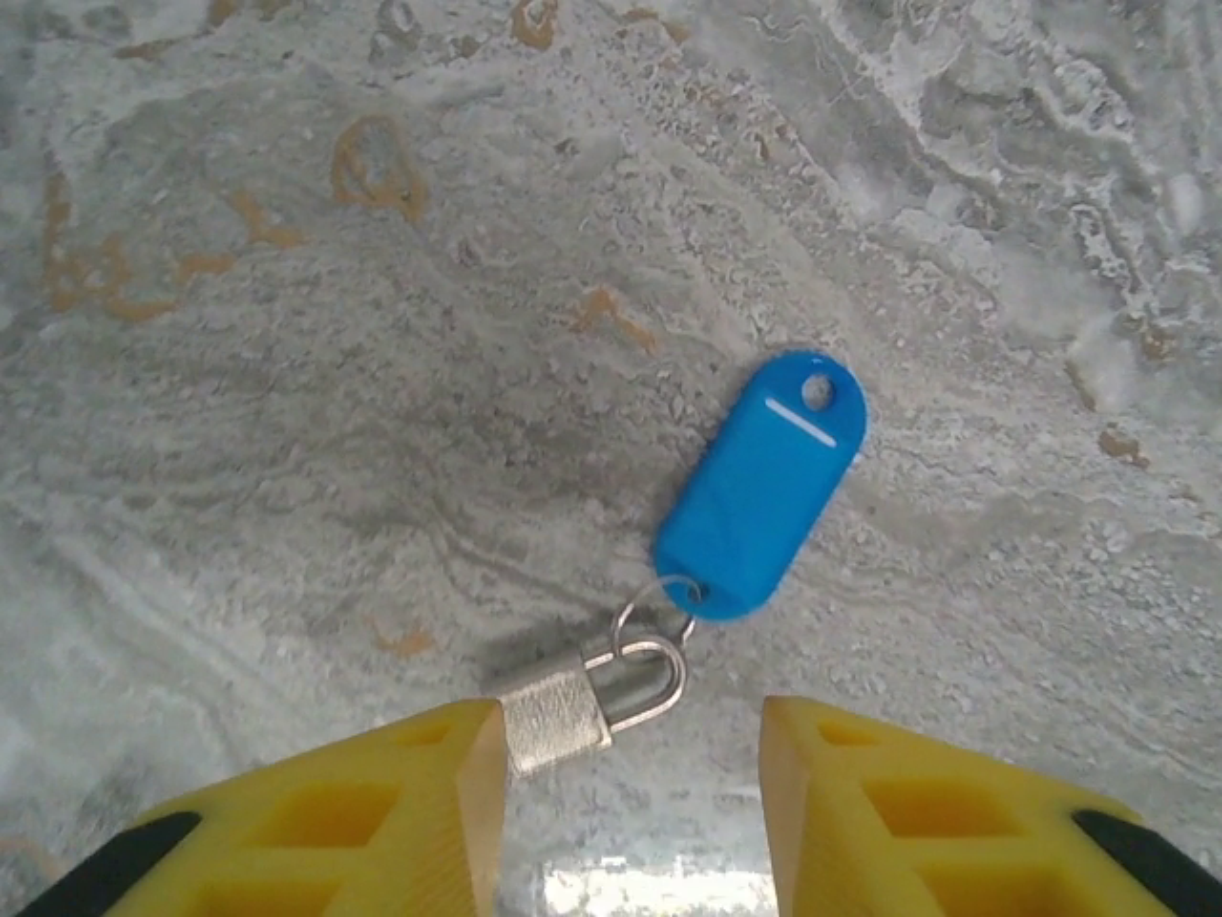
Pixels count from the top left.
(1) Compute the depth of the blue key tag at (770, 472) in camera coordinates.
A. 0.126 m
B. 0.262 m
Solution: A. 0.126 m
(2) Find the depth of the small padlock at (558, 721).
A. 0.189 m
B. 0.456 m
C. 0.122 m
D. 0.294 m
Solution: C. 0.122 m
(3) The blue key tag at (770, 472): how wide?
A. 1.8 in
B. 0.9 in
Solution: B. 0.9 in
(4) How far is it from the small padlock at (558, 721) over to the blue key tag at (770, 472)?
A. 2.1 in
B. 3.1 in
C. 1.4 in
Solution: A. 2.1 in
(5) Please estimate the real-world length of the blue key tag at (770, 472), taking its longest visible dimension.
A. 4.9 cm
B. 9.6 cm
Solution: A. 4.9 cm
